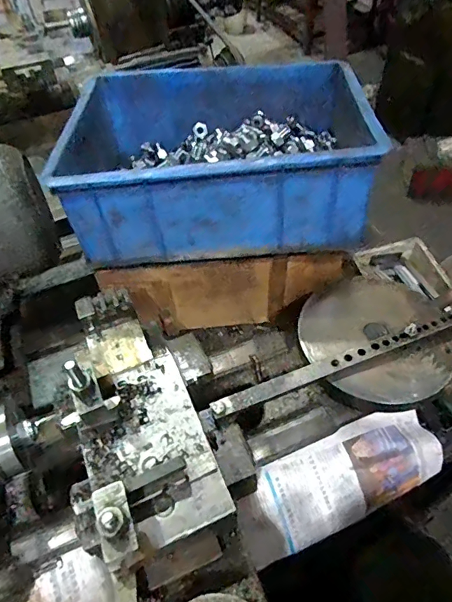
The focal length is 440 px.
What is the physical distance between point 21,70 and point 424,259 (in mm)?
928

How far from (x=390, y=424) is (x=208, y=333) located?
315 mm

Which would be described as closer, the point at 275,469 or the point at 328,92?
the point at 275,469

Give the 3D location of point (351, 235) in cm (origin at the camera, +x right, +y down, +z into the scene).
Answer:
(16.3, -8.5, 57.7)

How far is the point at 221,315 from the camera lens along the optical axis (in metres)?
0.731

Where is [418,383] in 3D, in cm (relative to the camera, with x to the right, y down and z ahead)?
(22.4, 9.6, 51.6)

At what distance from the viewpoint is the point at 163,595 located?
1.259 feet

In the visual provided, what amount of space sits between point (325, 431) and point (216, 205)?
0.293 metres

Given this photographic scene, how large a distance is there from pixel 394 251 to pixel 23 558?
0.694m

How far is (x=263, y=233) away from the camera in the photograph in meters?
0.573

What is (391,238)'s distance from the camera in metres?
2.303

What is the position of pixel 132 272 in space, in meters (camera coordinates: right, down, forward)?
(-0.133, -0.041, 0.626)

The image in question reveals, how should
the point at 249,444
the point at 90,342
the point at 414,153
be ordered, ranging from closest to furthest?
the point at 249,444 < the point at 90,342 < the point at 414,153

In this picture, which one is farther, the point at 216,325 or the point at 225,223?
the point at 216,325

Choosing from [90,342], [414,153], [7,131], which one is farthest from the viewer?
[414,153]

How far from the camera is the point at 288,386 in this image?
0.499 meters

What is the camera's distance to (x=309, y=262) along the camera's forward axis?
2.068 feet

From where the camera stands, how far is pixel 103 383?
0.441 metres

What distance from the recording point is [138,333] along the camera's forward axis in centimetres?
55.0

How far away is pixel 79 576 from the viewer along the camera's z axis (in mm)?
508

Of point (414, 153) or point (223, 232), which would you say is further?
point (414, 153)

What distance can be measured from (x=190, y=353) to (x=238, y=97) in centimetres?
43.4

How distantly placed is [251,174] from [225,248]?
0.375ft
